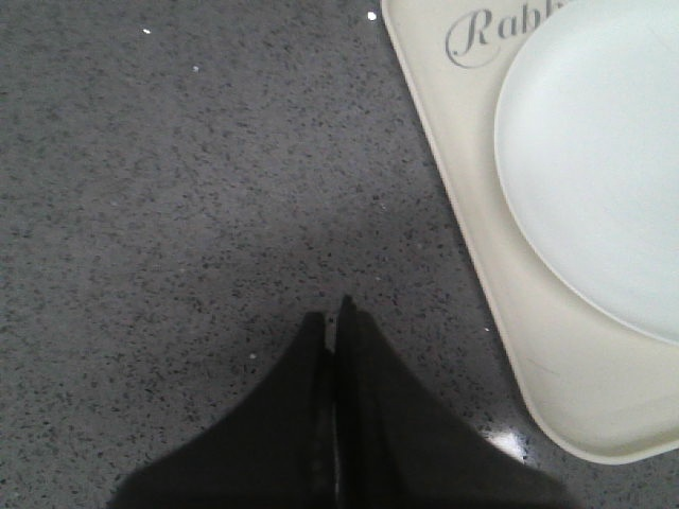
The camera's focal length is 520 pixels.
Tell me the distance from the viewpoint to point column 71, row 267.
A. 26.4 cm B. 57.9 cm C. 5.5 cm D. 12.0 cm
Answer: A
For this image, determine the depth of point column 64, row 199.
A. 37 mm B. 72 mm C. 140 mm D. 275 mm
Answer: D
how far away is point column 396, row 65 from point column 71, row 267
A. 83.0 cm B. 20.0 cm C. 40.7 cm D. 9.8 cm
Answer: B
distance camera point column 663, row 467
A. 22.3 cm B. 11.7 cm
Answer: A
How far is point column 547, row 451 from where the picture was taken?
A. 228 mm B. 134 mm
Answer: A
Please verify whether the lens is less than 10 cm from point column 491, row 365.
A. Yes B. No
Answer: B
